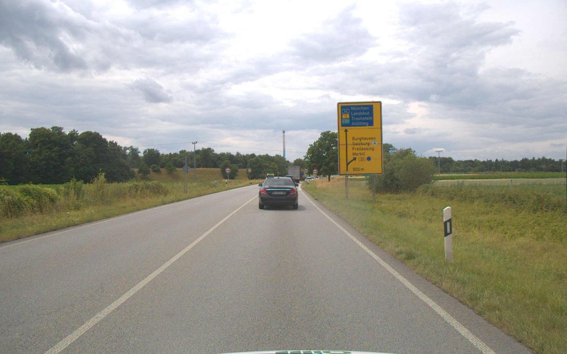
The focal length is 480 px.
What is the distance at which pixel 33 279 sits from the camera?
7.18 m

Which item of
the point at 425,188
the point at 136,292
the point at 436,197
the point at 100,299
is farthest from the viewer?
the point at 425,188

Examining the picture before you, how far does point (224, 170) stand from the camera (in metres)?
66.6

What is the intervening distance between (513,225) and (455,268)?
30.3 ft

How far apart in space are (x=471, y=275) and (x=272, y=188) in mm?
14443

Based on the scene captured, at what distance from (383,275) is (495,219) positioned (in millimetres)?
10735

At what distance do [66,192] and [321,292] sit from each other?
72.2 feet

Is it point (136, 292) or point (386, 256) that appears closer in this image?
point (136, 292)

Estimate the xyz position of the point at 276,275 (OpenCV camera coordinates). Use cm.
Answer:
(-18, 152, 753)

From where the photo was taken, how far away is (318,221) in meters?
16.5

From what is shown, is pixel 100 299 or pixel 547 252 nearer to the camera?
pixel 100 299

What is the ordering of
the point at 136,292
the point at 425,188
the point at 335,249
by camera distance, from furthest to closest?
1. the point at 425,188
2. the point at 335,249
3. the point at 136,292

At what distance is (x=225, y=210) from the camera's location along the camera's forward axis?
21595 mm

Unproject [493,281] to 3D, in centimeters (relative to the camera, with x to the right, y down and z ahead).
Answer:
(302, 151, 700)

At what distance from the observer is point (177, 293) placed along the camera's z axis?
6350 millimetres

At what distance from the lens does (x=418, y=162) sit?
1399 inches

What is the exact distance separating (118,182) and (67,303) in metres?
31.7

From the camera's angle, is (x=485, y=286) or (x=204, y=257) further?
(x=204, y=257)

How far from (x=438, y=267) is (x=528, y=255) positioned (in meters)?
4.21

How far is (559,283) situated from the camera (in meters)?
7.67

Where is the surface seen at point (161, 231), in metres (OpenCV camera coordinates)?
(-3.58, 1.54, 13.49)

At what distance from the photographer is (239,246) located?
1048 cm

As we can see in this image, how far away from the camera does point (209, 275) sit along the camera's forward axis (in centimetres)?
740
